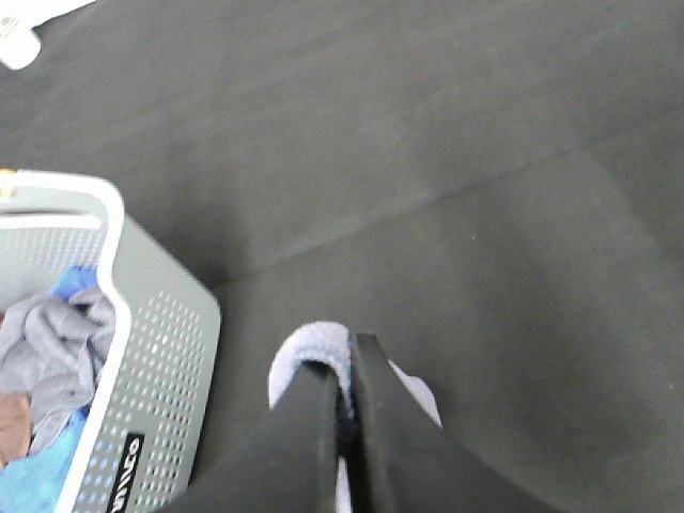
By my estimate, the point at <454, 364> is 448 millimeters from the camera.
The point at <250, 387> and the point at <345, 207> sit about 201 millimeters from each other.
Weighing the point at <345, 207> against the point at <137, 251> for camera distance, the nearer is the point at <137, 251>.
From where the picture was taken, the point at <250, 387> is about 488 millimeters away.
The point at <431, 359> lies at roughly 456 millimeters from the camera.
Comparing the point at <156, 237> with the point at <151, 64>, the object at greater depth is the point at <151, 64>.
